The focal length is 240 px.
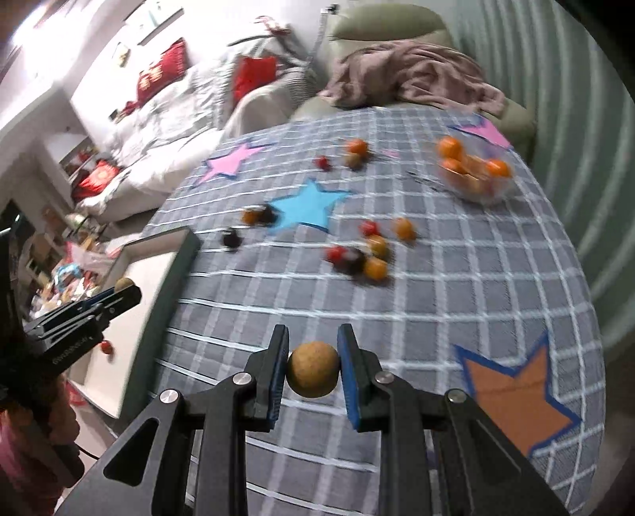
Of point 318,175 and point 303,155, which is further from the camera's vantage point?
point 303,155

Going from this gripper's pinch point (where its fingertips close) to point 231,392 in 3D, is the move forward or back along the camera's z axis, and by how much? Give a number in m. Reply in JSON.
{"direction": "back", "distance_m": 0.063}

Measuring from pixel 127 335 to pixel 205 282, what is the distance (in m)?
0.160

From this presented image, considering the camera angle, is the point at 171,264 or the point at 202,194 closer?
the point at 171,264

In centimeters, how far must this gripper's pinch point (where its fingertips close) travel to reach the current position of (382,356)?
8.6

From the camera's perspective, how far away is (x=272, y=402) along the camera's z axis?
67 mm

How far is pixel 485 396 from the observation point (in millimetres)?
137

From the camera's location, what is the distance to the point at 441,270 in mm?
216

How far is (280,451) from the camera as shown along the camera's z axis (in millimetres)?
157

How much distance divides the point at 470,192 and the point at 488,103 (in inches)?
29.04

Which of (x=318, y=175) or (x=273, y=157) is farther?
(x=273, y=157)

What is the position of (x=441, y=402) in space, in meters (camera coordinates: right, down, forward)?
(0.042, 0.043, 0.063)

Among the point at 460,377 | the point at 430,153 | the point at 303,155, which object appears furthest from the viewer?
the point at 303,155

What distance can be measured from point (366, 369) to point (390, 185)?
0.953ft

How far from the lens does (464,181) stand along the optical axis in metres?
0.229

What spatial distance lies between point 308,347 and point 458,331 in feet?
0.484

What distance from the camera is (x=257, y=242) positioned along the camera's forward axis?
310 mm

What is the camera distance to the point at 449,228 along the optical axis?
0.242m

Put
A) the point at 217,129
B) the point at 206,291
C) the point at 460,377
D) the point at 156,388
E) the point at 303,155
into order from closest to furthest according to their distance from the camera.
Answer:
the point at 460,377, the point at 156,388, the point at 206,291, the point at 303,155, the point at 217,129

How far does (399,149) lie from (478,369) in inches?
14.32

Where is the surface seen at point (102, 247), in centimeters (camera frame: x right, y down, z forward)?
(-240.7, -28.1, 203.3)

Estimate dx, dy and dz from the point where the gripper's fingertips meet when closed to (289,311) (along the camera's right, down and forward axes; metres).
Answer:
(-0.023, 0.003, 0.109)

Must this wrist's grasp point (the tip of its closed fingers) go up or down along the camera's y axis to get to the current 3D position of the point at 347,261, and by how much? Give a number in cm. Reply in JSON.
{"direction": "up", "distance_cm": 4.6}

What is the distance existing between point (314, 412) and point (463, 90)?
101.8 centimetres

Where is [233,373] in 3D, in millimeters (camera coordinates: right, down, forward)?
(-75, 97, 211)

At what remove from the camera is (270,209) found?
327mm

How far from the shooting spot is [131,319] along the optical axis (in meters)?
0.295
